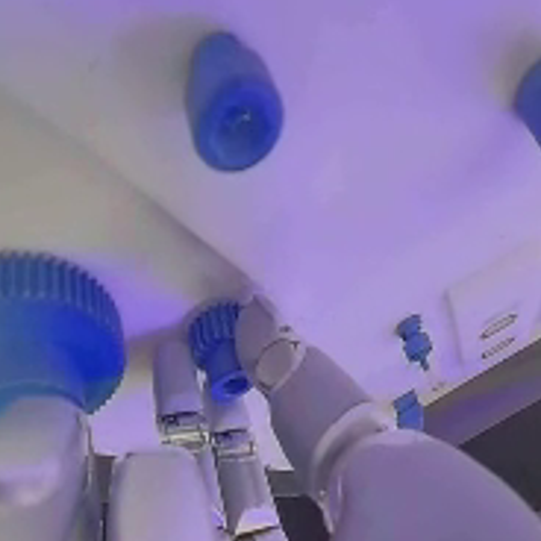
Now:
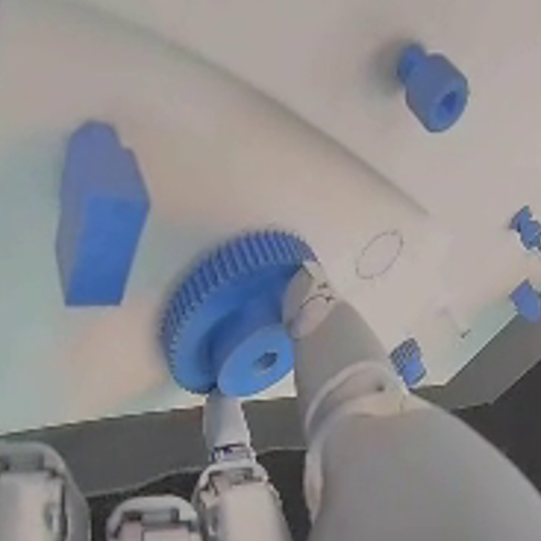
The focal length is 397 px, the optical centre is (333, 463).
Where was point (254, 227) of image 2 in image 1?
[21, 250]
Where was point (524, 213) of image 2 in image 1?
[414, 321]
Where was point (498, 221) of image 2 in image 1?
[380, 323]
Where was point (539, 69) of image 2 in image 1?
[444, 143]
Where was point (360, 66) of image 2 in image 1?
[135, 57]
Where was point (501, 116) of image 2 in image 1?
[381, 192]
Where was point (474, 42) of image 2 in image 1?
[341, 68]
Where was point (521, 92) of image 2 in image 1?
[414, 168]
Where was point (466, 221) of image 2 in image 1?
[334, 314]
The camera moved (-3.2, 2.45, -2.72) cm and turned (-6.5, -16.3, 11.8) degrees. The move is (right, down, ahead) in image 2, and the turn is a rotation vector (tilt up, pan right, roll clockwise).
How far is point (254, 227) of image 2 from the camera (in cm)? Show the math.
In image 1: (21, 250)
Lens distortion: too large to triangulate
Depth ≈ 11.1 cm
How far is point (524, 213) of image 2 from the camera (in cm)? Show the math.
In image 1: (414, 321)
Lens distortion: too large to triangulate
Depth ≈ 18.5 cm
